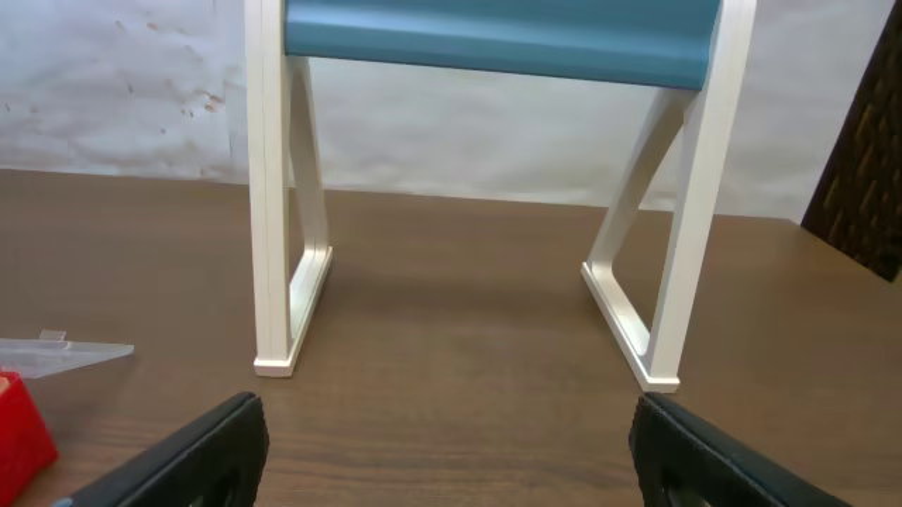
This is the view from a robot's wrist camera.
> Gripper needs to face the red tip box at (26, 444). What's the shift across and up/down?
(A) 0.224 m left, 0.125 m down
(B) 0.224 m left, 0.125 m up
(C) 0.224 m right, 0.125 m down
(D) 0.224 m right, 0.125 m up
A
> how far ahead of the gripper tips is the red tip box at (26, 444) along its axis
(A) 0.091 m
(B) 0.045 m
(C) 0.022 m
A
